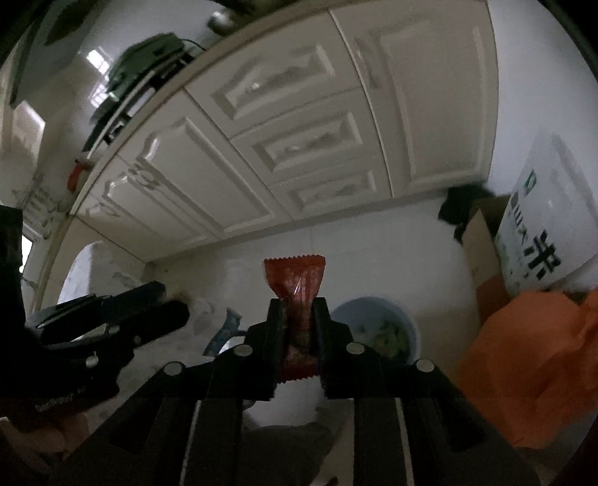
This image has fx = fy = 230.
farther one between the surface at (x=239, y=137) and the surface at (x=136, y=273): the surface at (x=136, y=273)
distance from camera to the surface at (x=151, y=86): 56 cm
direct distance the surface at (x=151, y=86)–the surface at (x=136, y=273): 125 cm
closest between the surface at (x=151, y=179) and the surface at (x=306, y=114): the surface at (x=306, y=114)
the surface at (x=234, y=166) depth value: 70 cm
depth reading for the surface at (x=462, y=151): 55 cm
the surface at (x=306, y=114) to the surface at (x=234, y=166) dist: 30 cm
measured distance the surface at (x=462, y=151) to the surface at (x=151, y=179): 111 cm
